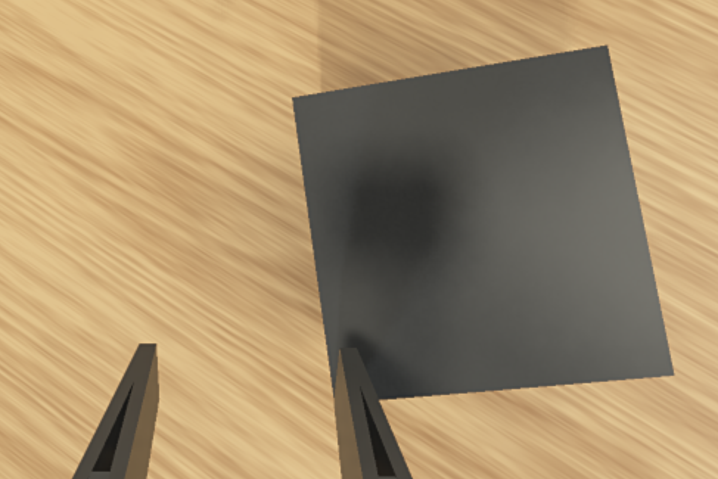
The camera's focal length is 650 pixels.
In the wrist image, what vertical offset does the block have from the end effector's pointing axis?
2.1 cm up
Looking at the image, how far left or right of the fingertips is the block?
4.2 cm right
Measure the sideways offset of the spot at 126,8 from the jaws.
3.9 cm left
